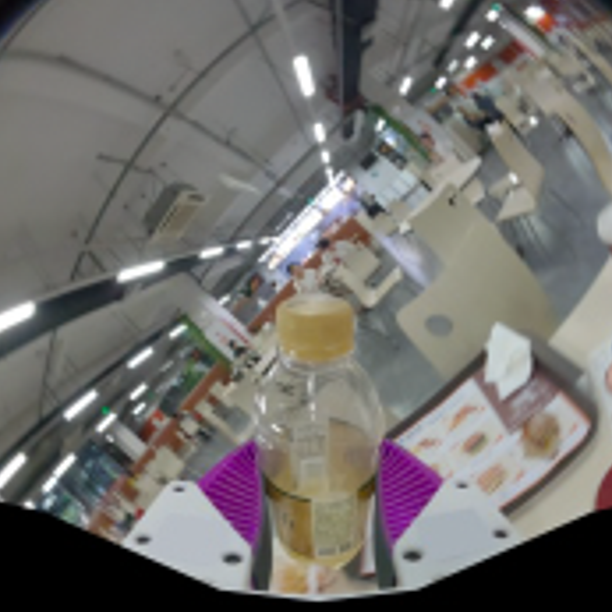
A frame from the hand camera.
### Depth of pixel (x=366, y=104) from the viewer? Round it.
5.8 m

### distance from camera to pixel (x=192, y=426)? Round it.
6.1 m

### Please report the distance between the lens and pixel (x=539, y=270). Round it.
1.7 m

